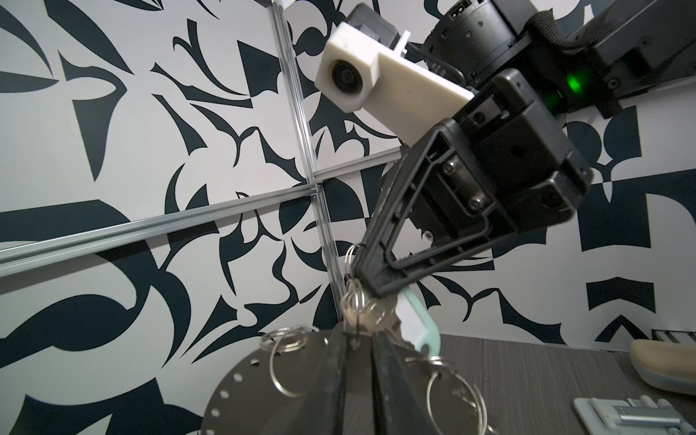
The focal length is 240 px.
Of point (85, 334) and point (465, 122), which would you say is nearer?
point (465, 122)

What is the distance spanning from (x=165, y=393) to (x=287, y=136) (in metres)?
0.606

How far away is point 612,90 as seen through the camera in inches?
5.91

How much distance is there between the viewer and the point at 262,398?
3.55 inches

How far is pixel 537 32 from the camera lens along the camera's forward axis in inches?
6.69

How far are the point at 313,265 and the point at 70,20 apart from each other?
0.663m

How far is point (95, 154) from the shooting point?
1.235 feet

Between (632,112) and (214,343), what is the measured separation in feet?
2.921

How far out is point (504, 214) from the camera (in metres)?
0.117

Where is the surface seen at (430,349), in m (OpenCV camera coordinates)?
(0.032, 0.058, 0.106)

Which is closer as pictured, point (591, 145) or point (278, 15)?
point (591, 145)

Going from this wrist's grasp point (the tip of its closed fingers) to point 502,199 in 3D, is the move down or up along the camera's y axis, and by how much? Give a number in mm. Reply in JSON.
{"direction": "up", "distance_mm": 55}

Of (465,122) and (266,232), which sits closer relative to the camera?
(465,122)

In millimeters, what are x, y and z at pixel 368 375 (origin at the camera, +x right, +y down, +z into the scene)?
(4, 59, 91)

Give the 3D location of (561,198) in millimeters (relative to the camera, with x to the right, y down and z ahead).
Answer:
(85, -3, 100)

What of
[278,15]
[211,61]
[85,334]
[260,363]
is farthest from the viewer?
[278,15]

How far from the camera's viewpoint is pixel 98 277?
0.367m

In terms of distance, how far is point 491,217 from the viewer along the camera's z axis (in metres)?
0.119

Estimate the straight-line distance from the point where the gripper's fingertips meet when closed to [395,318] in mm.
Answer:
21

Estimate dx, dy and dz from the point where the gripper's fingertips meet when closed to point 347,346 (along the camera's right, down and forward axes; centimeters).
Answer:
(-0.3, -0.2, -0.3)

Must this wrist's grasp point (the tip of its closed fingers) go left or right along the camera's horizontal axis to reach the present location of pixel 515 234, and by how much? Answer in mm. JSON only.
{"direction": "right", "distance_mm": 77}

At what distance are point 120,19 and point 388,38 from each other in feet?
1.825

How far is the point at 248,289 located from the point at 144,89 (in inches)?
16.65

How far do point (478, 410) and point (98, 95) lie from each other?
1.951 ft

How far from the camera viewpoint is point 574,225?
0.502m

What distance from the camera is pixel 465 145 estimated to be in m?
0.124

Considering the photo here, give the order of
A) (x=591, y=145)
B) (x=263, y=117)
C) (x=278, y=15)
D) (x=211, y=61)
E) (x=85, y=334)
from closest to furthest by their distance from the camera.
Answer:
(x=85, y=334)
(x=591, y=145)
(x=211, y=61)
(x=263, y=117)
(x=278, y=15)
